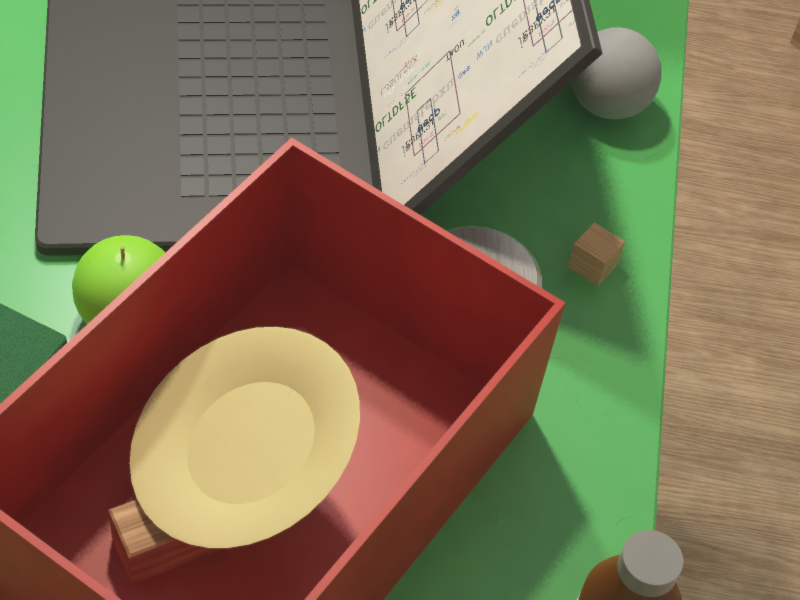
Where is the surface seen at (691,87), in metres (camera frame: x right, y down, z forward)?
(0.448, -0.326, 2.363)

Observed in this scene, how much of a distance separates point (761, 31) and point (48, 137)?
5.373 ft

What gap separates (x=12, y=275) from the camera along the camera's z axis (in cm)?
101.3

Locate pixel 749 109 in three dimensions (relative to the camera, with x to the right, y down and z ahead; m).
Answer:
(0.533, -0.290, 2.345)

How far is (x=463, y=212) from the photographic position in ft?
3.543

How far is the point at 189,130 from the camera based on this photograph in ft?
3.564

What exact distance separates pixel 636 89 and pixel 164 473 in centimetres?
45.1

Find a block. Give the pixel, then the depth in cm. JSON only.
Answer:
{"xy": [596, 254], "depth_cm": 103.5}

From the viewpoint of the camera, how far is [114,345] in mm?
881

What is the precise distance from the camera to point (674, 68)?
3.893 feet

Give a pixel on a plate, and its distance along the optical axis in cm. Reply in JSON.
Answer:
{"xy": [244, 437], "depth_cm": 88.6}

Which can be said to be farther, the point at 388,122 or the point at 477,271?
the point at 388,122

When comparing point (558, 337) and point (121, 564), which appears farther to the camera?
point (558, 337)

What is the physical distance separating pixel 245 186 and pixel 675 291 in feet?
4.233

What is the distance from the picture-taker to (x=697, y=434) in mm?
1980

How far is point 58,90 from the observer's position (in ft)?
3.607

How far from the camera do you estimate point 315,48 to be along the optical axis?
1147 mm

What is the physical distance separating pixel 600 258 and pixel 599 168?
0.108 m

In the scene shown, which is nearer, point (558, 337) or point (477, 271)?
point (477, 271)
